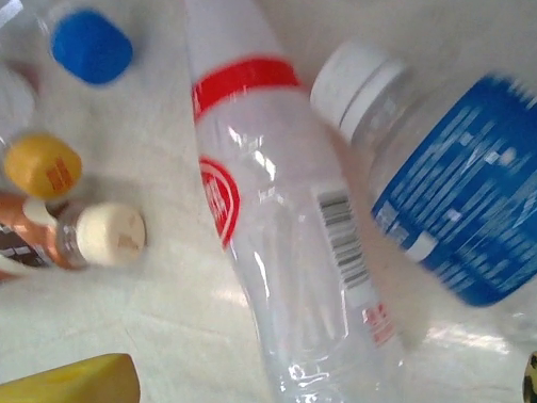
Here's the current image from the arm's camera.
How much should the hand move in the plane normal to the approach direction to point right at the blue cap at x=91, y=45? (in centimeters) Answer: Left by 10.4cm, up by 6.0cm
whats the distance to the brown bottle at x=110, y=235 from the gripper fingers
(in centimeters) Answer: 15.6cm
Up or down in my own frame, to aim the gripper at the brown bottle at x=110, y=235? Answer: Down
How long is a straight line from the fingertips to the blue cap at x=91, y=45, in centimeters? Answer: 17.5cm
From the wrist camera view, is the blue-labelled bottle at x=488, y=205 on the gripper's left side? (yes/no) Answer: No
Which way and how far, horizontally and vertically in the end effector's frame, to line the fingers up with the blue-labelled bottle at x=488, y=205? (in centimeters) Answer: Right by 4.1cm, up by 2.8cm
